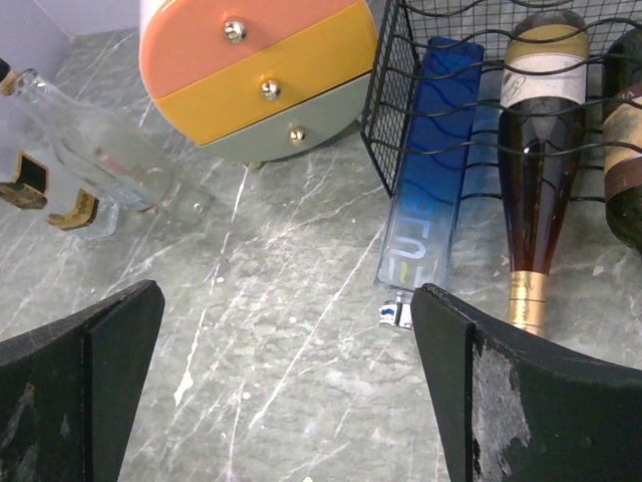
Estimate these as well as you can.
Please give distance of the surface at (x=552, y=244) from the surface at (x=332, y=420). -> About 26.0 centimeters, straight-line.
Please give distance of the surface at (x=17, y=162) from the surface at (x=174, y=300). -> About 24.0 centimeters, straight-line.
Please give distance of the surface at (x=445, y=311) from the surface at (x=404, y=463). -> About 33.5 centimeters, straight-line.
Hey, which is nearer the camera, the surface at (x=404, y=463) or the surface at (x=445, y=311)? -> The surface at (x=445, y=311) is the nearer one.
